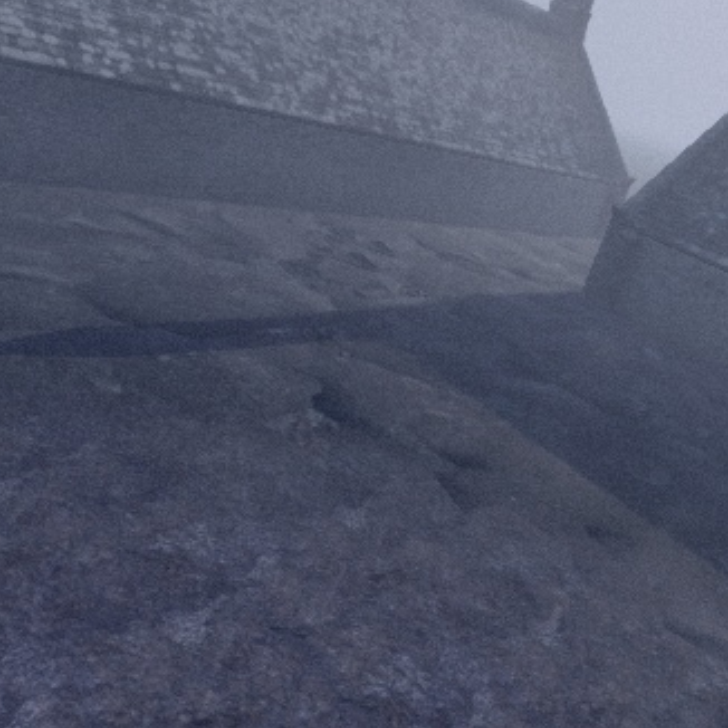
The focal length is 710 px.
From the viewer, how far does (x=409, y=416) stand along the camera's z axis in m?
14.3

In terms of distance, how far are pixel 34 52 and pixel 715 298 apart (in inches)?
836

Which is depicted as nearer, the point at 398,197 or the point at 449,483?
the point at 449,483

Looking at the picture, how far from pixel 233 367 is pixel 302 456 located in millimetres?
3195

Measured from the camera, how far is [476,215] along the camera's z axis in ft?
112

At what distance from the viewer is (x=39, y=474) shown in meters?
9.88

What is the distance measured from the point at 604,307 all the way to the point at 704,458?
11.5 m

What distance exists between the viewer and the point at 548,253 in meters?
32.9

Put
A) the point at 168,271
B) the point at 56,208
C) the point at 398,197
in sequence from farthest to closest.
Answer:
the point at 398,197 > the point at 56,208 > the point at 168,271

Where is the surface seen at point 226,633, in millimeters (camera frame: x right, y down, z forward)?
(-1574, 3102, 7922)

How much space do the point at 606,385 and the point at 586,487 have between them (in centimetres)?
636

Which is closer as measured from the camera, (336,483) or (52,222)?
(336,483)

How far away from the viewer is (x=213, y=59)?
24.9 metres

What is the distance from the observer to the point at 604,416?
16886mm

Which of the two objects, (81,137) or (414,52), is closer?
(81,137)

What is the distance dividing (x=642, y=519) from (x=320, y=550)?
654cm

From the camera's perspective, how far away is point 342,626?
8412mm

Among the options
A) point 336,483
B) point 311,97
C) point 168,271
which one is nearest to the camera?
point 336,483

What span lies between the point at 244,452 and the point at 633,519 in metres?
7.11

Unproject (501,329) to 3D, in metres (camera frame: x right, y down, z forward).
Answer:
(4.03, -0.87, 20.99)

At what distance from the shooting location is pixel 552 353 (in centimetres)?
2018

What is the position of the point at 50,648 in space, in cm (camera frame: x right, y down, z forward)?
(-322, 295, 723)

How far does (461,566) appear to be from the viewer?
10.1 metres
